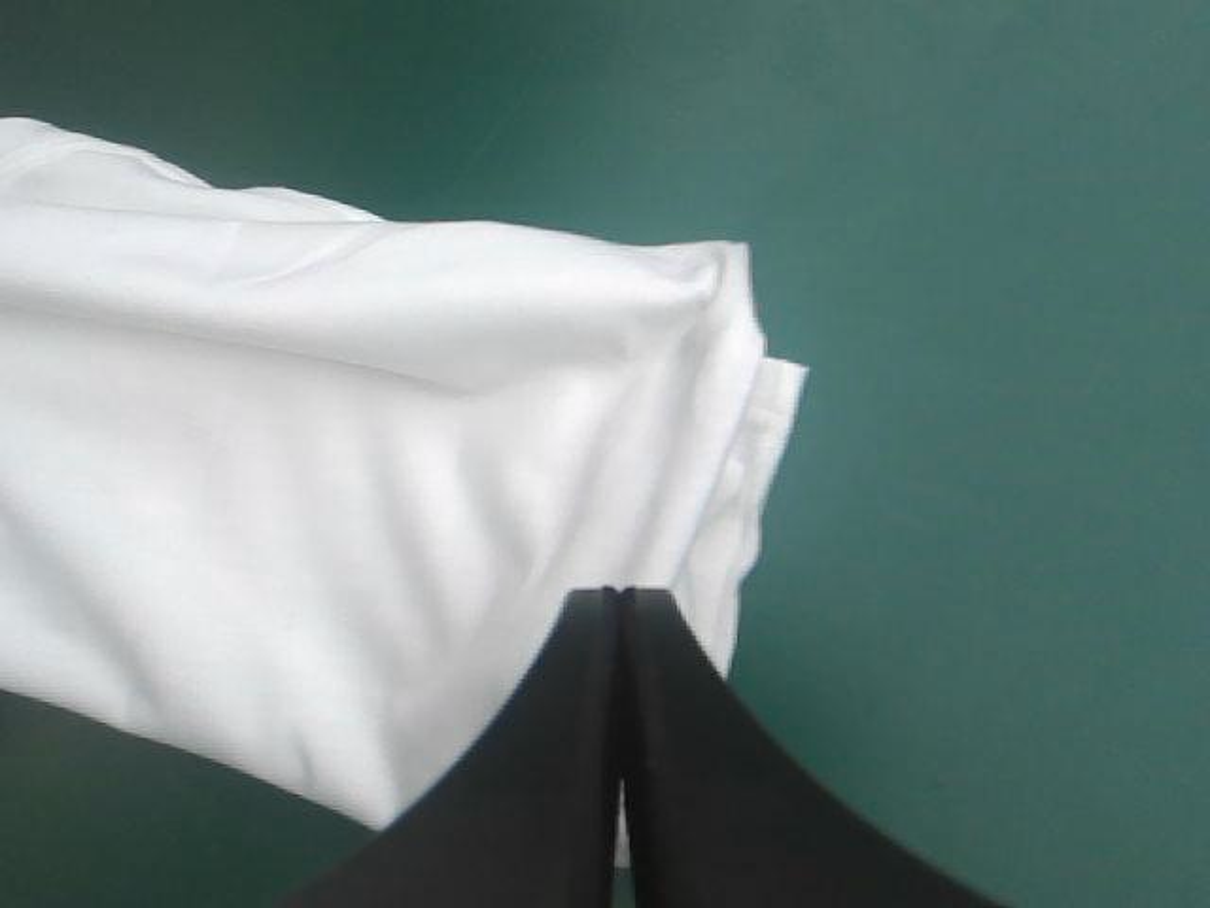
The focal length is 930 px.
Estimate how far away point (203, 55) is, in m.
0.33
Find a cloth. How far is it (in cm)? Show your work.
Position in the image: (326, 445)
Edges: (307, 796), (406, 224)
Size in pixels = √((406 - 307)² + (796 - 224)²) = 581 px
Actual size ≈ 16.1 cm
Depth = focal length × actual size / size in pixels = 930 × 16.1 / 581 = 25.8 cm
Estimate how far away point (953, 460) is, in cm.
26.7
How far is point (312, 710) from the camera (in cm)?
25.3
